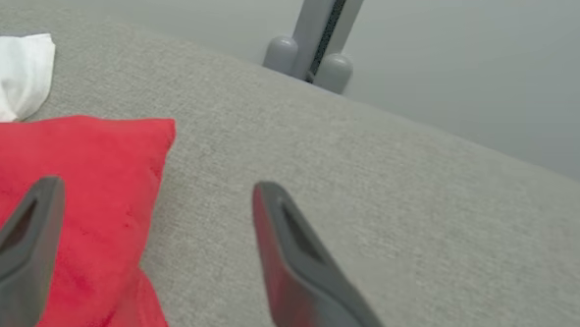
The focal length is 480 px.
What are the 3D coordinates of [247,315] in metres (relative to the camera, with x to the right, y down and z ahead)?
(-0.017, 0.063, 0.201)

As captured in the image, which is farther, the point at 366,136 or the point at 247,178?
the point at 366,136

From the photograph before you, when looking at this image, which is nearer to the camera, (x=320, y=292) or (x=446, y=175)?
(x=320, y=292)

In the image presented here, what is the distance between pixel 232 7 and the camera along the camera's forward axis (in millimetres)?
619

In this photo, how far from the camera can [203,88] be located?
1.035 feet

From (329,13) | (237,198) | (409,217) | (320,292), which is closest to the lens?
(320,292)

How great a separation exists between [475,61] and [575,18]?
0.094 meters

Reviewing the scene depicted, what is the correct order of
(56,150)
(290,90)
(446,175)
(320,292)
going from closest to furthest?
(320,292) → (56,150) → (446,175) → (290,90)

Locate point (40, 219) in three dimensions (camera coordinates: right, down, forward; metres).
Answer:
(-0.046, 0.011, 0.081)

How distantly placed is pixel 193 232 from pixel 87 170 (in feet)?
0.209

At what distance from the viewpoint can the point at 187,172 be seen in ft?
0.818

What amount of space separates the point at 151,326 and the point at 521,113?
0.548 m

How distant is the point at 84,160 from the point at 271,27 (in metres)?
0.479

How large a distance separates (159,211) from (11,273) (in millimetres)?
156

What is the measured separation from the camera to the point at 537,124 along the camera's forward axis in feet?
2.035

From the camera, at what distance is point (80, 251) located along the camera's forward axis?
158 mm

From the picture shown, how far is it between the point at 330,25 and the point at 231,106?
351 mm

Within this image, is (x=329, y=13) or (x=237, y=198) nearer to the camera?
(x=237, y=198)

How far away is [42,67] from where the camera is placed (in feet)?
0.905

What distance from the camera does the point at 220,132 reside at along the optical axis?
0.931 ft

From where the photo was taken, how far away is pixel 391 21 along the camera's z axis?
58.8cm

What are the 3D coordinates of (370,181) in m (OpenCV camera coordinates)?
(0.043, 0.010, 0.291)

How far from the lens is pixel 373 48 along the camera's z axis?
61.4cm
